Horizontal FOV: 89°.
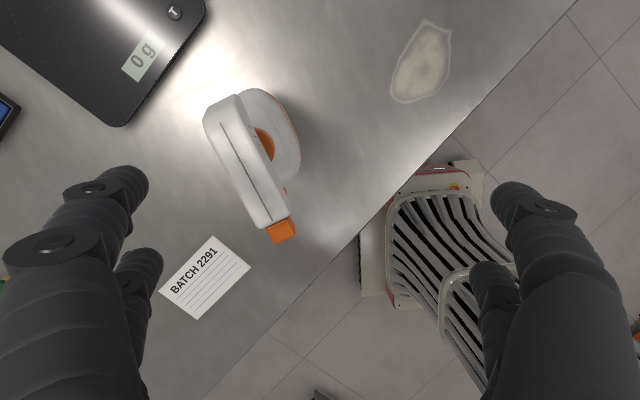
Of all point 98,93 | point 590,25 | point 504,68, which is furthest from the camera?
point 590,25

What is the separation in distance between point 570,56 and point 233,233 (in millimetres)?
1478

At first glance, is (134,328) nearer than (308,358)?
Yes

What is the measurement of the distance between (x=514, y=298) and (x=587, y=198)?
1722 millimetres

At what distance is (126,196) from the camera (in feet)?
0.350

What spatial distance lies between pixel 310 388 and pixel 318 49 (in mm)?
1632

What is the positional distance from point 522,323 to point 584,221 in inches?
71.51

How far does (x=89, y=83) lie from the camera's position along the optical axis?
40.4cm

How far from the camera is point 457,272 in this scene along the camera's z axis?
2.589ft

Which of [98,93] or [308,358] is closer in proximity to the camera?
[98,93]

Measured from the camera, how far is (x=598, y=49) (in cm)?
126.9

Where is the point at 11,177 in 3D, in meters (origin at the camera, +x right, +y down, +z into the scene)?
(-0.419, -0.031, 0.445)

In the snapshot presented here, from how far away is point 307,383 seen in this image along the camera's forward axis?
160.1 centimetres

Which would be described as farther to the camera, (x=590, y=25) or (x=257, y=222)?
(x=590, y=25)

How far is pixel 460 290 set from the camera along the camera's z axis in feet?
2.454

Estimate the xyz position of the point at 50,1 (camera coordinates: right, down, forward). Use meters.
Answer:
(-0.312, -0.229, 0.378)

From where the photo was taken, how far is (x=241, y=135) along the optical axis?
19.3 cm

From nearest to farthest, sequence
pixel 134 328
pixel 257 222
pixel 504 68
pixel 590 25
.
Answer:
pixel 134 328 → pixel 257 222 → pixel 504 68 → pixel 590 25

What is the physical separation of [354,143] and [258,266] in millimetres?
237

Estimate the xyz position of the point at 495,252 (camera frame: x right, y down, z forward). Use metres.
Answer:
(0.476, 0.142, 0.888)

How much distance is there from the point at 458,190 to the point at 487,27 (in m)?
0.747

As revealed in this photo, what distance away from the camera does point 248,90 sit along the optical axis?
334 millimetres

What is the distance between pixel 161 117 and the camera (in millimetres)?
438
